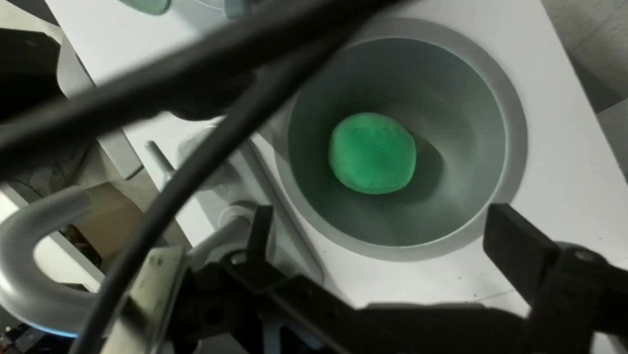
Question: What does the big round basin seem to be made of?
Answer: It seems to be made of smooth grey plastic.

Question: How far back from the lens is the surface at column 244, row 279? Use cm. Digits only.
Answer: 10.6

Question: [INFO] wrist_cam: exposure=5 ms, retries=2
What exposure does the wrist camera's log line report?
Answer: 5 ms

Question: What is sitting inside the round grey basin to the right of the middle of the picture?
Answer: A rounded green object, like a sponge

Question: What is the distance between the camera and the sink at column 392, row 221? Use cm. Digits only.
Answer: 28.9

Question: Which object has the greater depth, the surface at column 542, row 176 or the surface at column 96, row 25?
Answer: surface at column 96, row 25

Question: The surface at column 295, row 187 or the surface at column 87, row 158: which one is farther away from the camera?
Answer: surface at column 87, row 158

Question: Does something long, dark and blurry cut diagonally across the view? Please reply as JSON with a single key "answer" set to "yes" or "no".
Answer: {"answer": "yes"}

